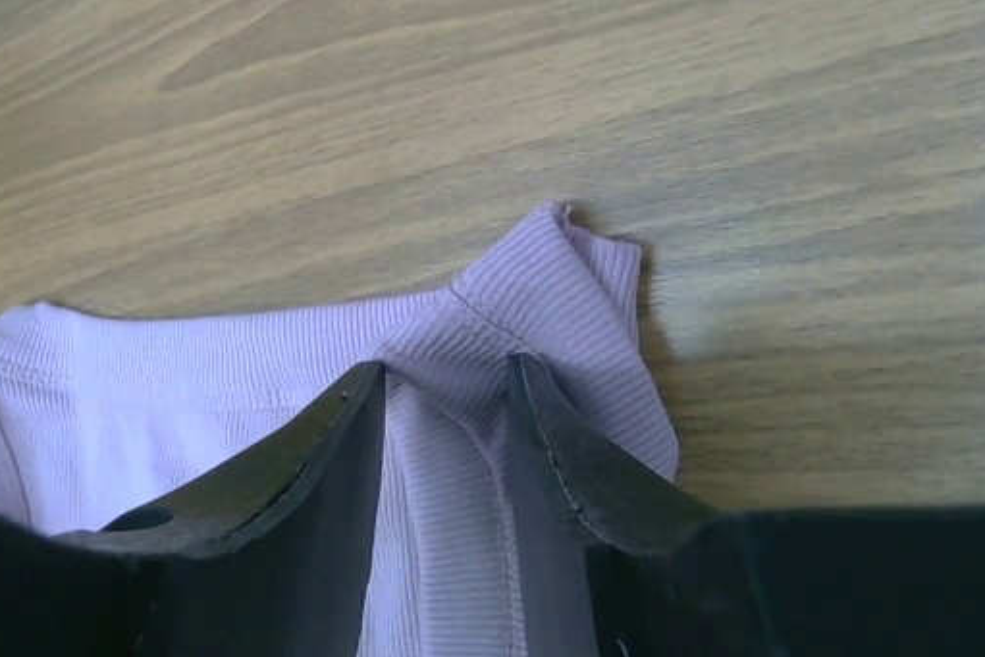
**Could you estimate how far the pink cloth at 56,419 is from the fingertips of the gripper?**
5.5 inches.

